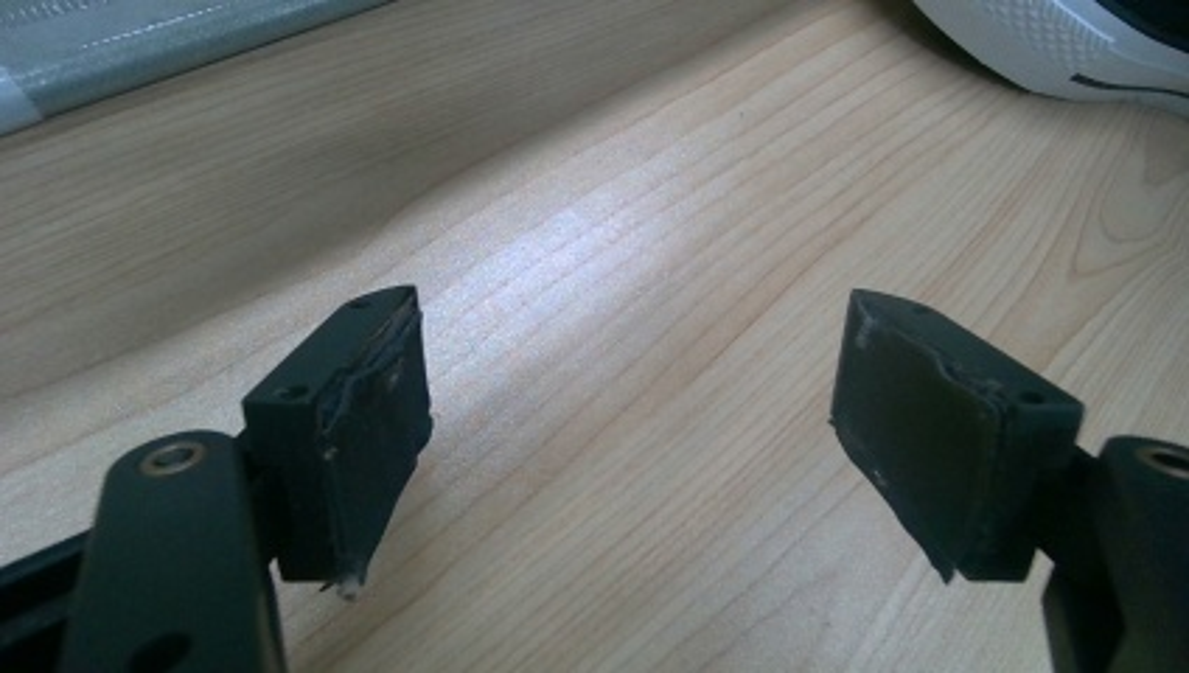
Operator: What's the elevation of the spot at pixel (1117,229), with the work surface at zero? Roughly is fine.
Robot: 0 cm
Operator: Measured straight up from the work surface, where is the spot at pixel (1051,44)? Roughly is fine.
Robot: 2 cm
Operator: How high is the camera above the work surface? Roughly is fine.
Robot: 13 cm
